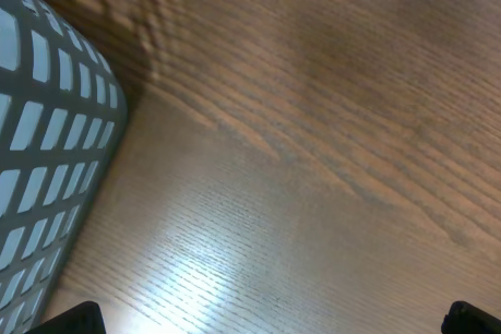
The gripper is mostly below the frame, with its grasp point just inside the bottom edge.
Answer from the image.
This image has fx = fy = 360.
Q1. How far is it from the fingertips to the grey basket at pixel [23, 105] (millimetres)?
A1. 142 mm

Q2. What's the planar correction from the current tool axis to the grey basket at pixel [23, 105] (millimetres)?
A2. 107 mm to the left, then 41 mm up

